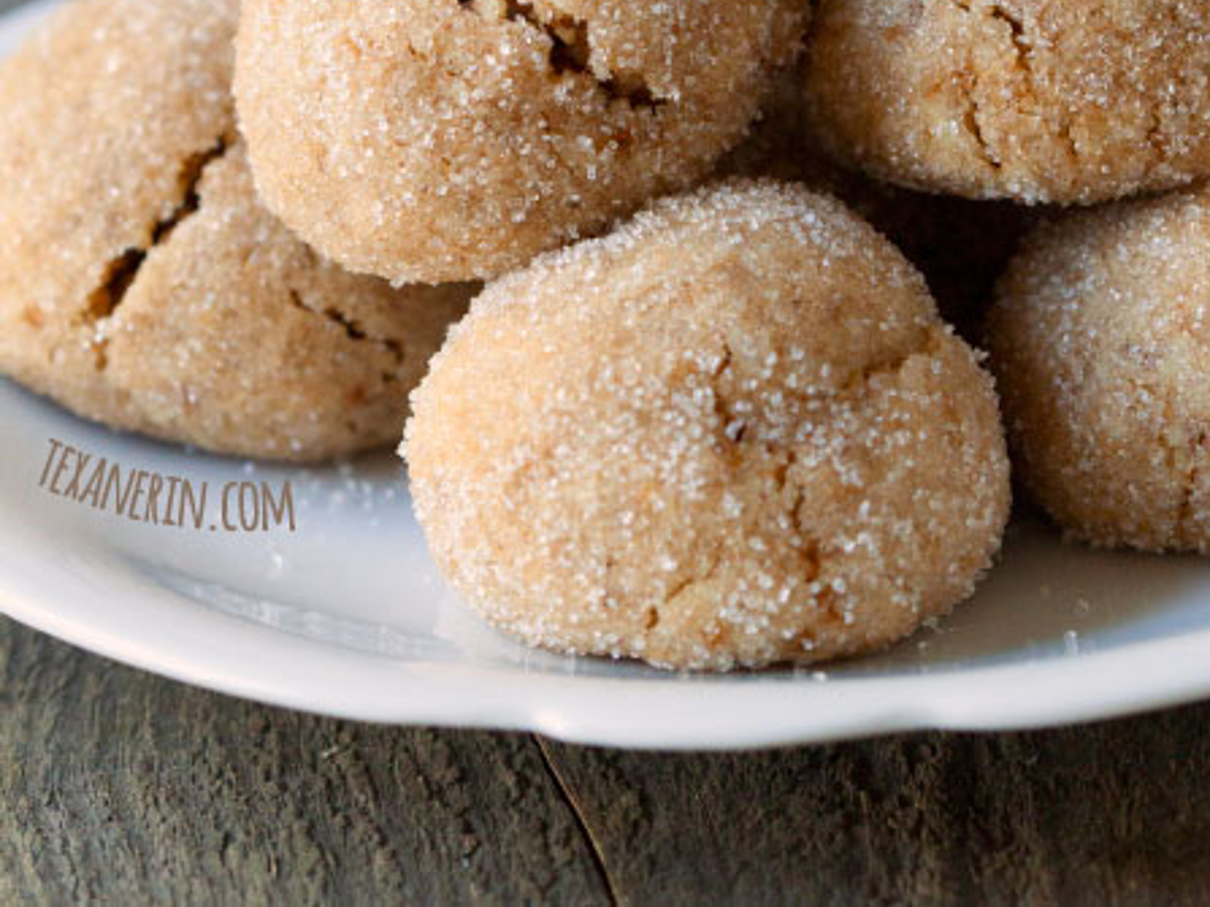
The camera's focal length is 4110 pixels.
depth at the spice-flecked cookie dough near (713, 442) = 27.8 cm
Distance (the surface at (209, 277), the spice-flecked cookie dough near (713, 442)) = 5.1 cm
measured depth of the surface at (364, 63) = 29.1 cm
